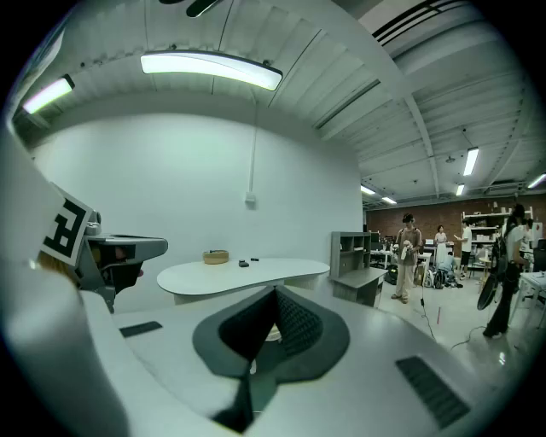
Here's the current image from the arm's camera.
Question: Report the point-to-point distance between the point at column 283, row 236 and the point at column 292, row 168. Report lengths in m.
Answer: 0.8 m.

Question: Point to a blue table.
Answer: Not in this picture.

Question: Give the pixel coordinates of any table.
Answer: column 248, row 276

